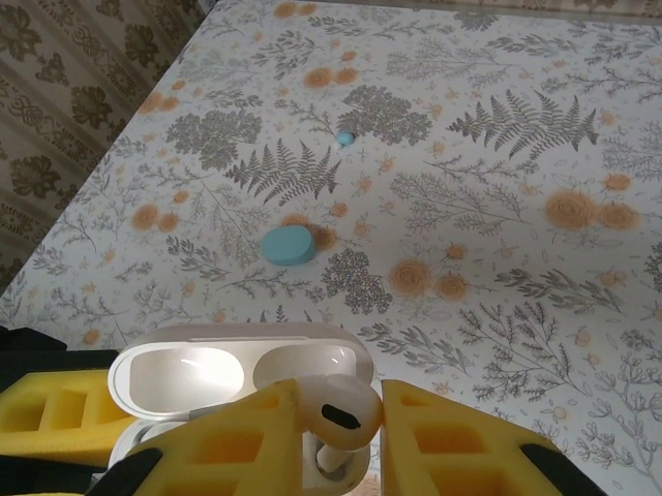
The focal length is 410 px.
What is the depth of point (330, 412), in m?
0.084
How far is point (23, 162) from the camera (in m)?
0.587
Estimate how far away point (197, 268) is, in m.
0.483
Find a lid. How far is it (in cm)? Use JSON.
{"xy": [180, 369], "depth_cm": 9.3}
